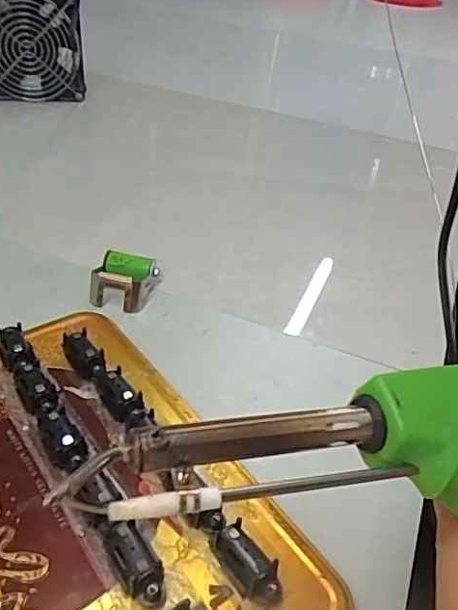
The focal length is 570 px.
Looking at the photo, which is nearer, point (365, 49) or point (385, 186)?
point (385, 186)

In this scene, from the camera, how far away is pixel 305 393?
0.35m

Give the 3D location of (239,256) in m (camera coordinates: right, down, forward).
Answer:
(0.008, -0.039, 0.465)

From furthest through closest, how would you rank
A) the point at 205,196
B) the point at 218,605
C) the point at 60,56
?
the point at 60,56
the point at 205,196
the point at 218,605

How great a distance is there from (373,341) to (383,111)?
3.200 ft

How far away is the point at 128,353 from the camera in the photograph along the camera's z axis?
0.34 metres

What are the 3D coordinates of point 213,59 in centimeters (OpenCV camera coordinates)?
(-3.1, -48.9, 114.6)

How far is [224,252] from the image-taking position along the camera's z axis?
1.542 feet

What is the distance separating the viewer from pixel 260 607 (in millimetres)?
231

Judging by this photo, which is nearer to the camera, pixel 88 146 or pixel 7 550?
pixel 7 550

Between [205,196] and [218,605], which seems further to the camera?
[205,196]

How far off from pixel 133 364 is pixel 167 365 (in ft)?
0.08

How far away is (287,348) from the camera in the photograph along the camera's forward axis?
0.38 meters

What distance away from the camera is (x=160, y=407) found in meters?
0.31

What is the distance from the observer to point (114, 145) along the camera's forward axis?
0.63m

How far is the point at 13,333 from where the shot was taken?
32.7cm

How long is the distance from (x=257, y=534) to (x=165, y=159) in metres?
0.44

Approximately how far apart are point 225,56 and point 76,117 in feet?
1.85

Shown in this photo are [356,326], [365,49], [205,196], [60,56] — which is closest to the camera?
[356,326]

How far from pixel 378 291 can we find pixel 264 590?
0.26 m

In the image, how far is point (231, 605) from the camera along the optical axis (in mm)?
230

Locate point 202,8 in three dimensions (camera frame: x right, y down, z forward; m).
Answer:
(-0.053, -0.600, 1.166)

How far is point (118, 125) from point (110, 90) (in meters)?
0.10
